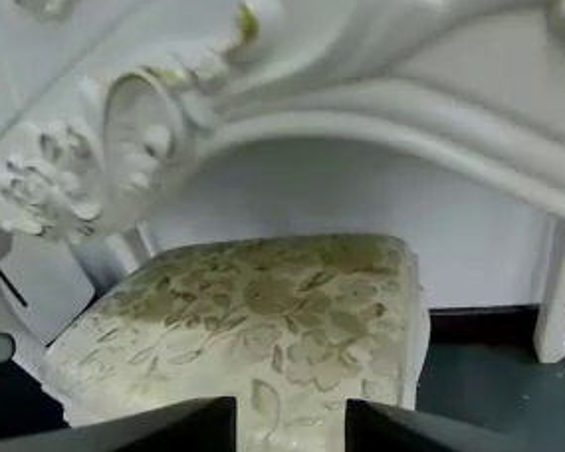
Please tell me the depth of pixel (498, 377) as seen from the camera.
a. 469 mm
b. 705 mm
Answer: a
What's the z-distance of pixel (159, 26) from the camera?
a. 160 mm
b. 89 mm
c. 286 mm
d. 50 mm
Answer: b
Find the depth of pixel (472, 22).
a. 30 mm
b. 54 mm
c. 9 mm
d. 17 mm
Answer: b
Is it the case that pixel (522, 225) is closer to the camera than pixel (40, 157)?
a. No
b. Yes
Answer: a
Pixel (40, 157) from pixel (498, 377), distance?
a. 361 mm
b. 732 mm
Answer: b
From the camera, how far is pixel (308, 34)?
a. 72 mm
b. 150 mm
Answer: a
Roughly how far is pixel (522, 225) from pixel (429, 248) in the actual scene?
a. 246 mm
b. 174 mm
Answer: b
